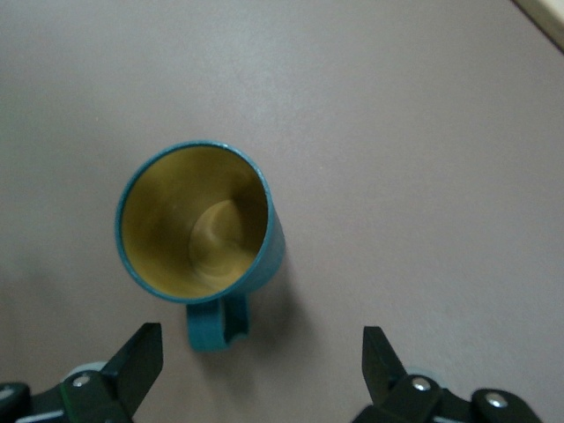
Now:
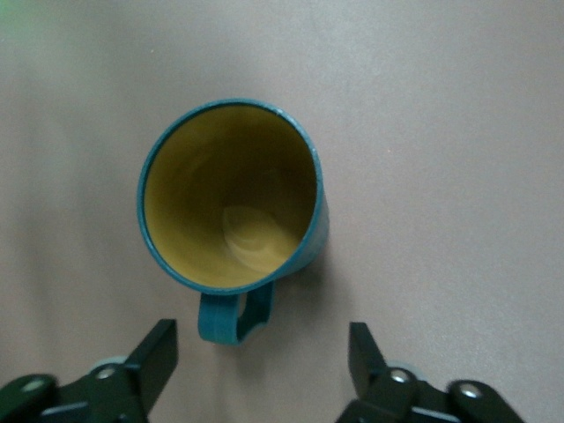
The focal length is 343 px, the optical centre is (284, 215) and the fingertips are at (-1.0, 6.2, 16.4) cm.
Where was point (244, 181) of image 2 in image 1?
[202, 215]
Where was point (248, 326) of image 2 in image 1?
[231, 335]
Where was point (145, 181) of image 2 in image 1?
[121, 223]
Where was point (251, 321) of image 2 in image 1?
[233, 331]
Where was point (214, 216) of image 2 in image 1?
[182, 249]
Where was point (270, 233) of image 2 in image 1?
[235, 256]
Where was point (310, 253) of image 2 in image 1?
[273, 260]
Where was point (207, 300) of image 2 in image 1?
[192, 311]
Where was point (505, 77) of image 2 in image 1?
[397, 96]
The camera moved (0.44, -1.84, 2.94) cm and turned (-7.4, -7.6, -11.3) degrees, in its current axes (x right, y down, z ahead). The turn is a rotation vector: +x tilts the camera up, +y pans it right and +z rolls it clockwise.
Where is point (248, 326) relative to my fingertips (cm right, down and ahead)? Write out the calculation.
In image 1: (231, 335)
Lens distortion: small
With the camera's turn undone = (231, 335) rotated by (7.4, 7.6, 11.3) degrees = (261, 278)
Parallax in y = 278 - 326 = -48 px
Pixels from centre = 278 - 215 = 63 px
Depth = (focal length * move down - pixels from centre * move ahead) / parallax = (343 * (-1.84) - 63 * 2.94) / (-48) = (-631.12 - 185.22) / (-48) = -816.34 / (-48) = 17.0 cm
Right of the camera = (x - centre x) * depth / focal length = (248 - 284) * 17.0 / 343 = -1.8 cm
Down from the camera = (y - centre y) * depth / focal length = (326 - 215) * 17.0 / 343 = 5.5 cm
From the fingertips = (right, down, depth) - fingertips = (-1.8, 5.5, 17.0) - (-1.0, 6.2, 16.4) = (-0.8, -0.7, 0.6) cm
Would the fingertips close on that exact spot? maybe
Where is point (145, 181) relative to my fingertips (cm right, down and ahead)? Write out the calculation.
In image 1: (121, 223)
Lens distortion: small
With the camera's turn undone = (121, 223) rotated by (7.4, 7.6, 11.3) degrees = (178, 153)
Parallax in x = 178 - 145 = 33 px
Pixels from centre = 178 - 284 = -106 px
Depth = (focal length * move right - pixels from centre * move ahead) / parallax = (343 * 0.44 - (-106) * 2.94) / 33 = (150.92 - (-311.64)) / 33 = 462.56 / 33 = 14.0 cm
Right of the camera = (x - centre x) * depth / focal length = (145 - 284) * 14.0 / 343 = -5.7 cm
Down from the camera = (y - centre y) * depth / focal length = (181 - 215) * 14.0 / 343 = -1.4 cm
From the fingertips = (right, down, depth) - fingertips = (-5.7, -1.4, 14.0) - (-1.0, 6.2, 16.4) = (-4.7, -7.6, -2.4) cm
Would the fingertips close on that exact spot? no
